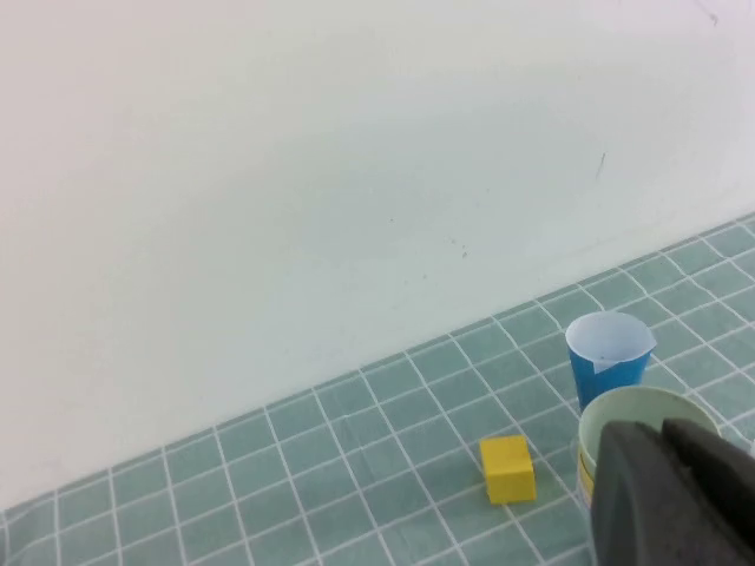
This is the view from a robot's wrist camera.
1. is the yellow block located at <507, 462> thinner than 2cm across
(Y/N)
N
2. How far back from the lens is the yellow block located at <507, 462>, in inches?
21.7in
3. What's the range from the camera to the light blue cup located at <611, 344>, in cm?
53.4cm
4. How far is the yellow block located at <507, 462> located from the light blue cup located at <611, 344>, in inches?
4.7in
